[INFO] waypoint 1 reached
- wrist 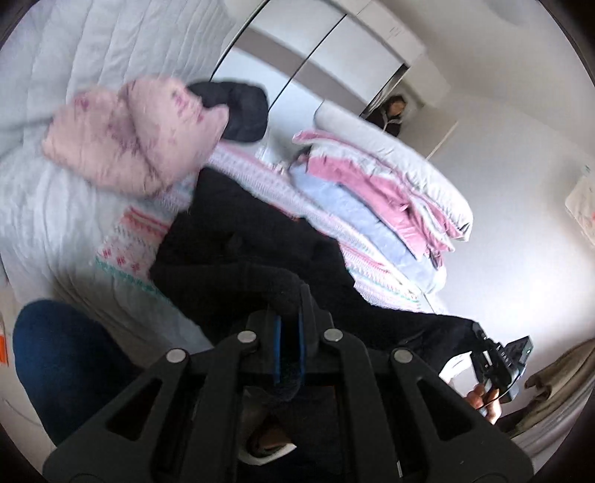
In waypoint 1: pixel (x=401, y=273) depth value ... 920 mm
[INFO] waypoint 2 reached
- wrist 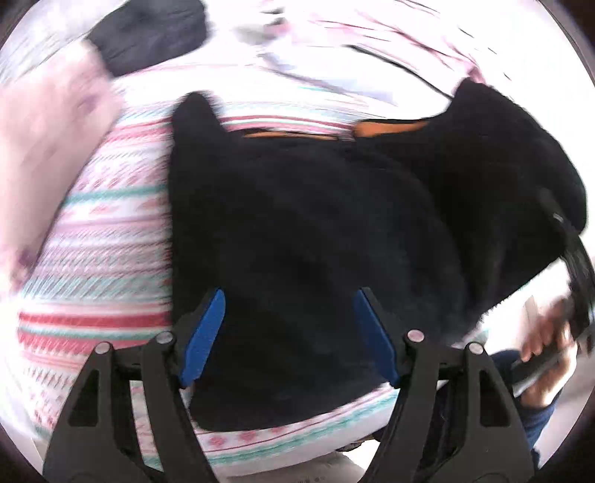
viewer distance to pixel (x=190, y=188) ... 182 mm
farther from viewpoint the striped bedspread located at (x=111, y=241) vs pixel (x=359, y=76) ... pixel (x=359, y=76)
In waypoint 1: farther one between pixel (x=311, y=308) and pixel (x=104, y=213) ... pixel (x=104, y=213)
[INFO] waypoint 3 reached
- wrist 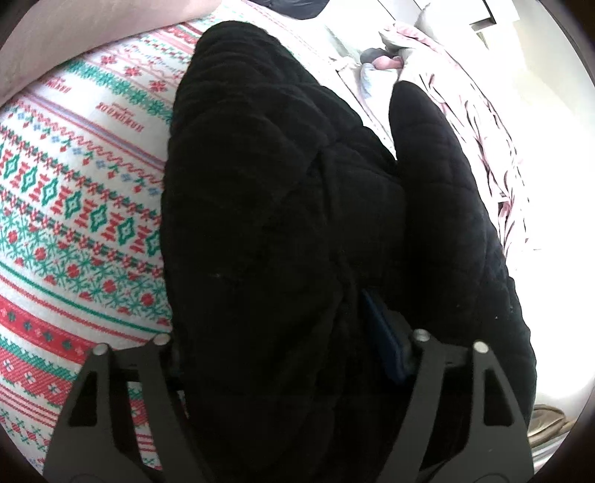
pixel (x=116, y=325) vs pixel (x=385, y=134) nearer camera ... pixel (x=116, y=325)
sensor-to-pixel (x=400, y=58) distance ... 364 mm
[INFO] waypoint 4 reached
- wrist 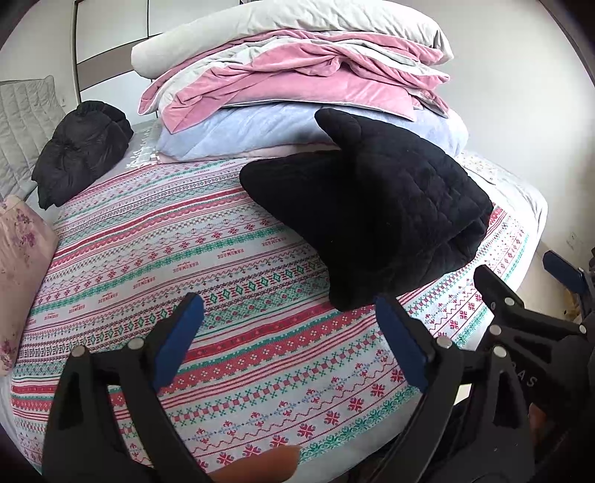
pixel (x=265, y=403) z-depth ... 182 mm
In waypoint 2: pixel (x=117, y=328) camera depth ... 148 mm
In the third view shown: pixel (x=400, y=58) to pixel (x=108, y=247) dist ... 629 mm
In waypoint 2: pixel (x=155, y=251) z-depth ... 193 mm
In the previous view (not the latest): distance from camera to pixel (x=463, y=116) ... 362 mm
